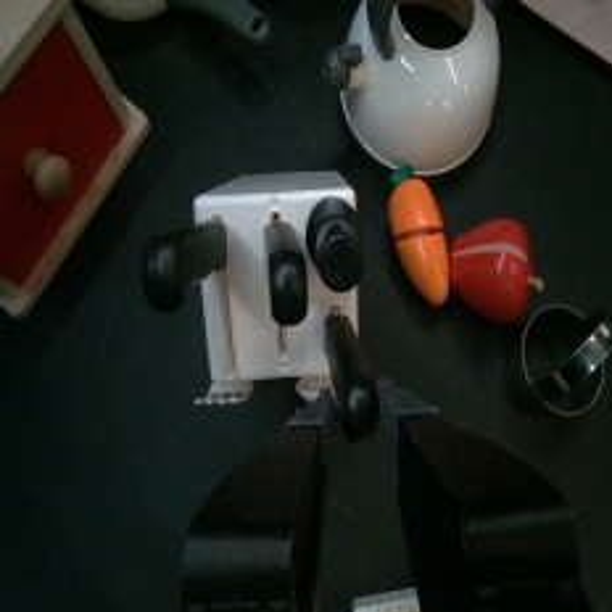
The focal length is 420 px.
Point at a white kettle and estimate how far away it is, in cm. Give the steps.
Pixel: (423, 80)
Edges: (338, 88), (497, 88)
Size in pixels = 497 - 338 = 159 px
Real size ≈ 11.4 cm
Depth = focal length * real size / size in pixels = 420 * 11.4 / 159 = 30.1 cm
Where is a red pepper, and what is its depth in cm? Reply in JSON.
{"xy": [489, 265], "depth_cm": 27.3}
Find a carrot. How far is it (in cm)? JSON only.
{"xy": [415, 233], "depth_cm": 28.7}
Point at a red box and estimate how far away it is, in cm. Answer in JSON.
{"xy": [69, 146], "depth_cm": 27.3}
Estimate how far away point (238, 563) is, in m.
0.070
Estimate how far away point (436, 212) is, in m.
0.292
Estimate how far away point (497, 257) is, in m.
0.271
